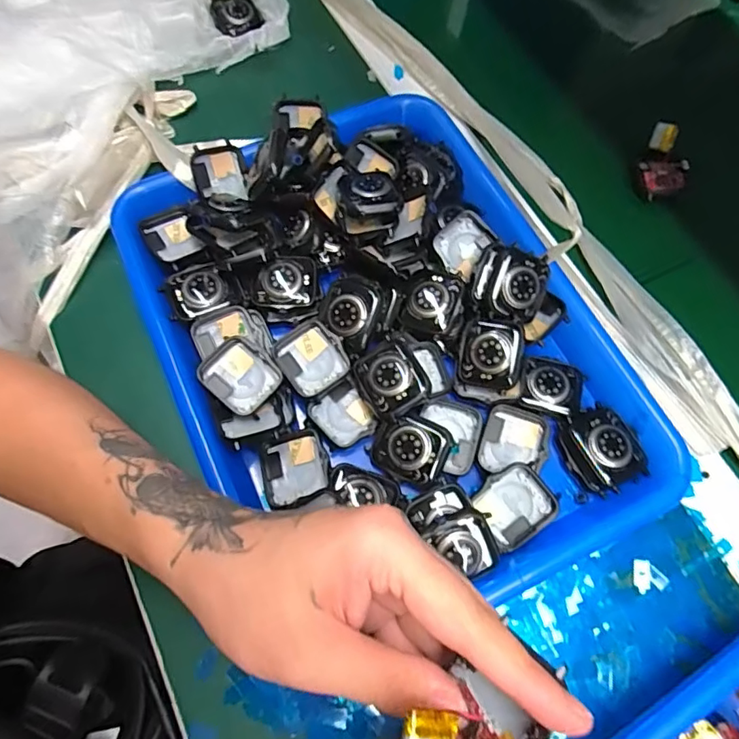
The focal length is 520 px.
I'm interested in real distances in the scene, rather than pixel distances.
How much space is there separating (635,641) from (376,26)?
49.3 centimetres

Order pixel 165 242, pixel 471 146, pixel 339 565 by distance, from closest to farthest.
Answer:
1. pixel 339 565
2. pixel 165 242
3. pixel 471 146

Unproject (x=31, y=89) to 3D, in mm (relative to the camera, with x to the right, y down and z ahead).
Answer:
(-241, -199, 370)

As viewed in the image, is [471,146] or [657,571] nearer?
[657,571]

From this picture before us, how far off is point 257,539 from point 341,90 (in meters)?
0.39

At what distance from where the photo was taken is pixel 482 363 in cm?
31.5

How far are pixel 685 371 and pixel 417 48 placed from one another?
1.073ft

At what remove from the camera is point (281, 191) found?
34.1cm

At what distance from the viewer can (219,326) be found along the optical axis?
321 millimetres

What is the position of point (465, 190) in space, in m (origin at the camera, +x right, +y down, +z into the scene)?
(0.069, -0.128, 0.370)

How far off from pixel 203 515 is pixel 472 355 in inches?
7.10

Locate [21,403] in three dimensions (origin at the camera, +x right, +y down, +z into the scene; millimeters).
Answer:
(-175, 17, 261)

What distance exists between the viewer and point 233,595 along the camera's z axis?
0.18 m

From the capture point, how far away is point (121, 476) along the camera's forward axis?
8.88 inches

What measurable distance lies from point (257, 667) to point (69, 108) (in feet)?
1.29

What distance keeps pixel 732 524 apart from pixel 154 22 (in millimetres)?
560

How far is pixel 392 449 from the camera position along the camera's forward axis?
0.30 metres

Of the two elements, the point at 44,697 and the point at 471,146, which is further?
the point at 471,146

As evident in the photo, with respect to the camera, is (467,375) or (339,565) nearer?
(339,565)

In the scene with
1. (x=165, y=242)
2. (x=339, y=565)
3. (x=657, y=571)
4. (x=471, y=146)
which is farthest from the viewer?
(x=471, y=146)

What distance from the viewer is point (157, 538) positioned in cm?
20.5

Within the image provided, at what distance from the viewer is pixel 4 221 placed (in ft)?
1.15

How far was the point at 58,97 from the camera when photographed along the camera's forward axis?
1.222 ft
